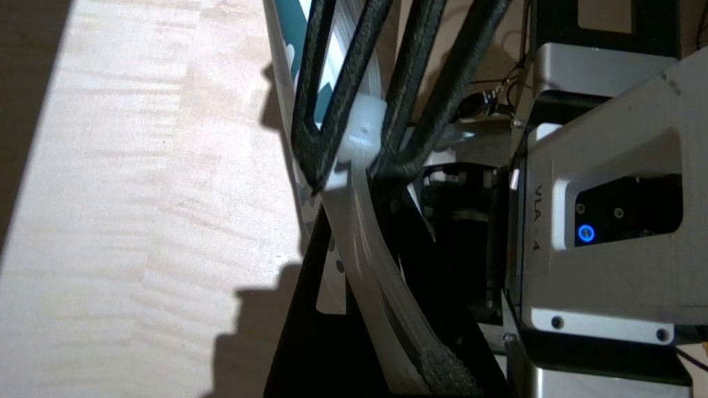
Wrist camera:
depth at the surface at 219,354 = 24.5 centimetres
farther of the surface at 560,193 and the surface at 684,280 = the surface at 560,193
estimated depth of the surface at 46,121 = 25.3 centimetres
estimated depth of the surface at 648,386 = 41.4 centimetres
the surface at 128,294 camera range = 24.3 centimetres
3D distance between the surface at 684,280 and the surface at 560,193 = 16.0 centimetres
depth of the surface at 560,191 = 40.4 centimetres
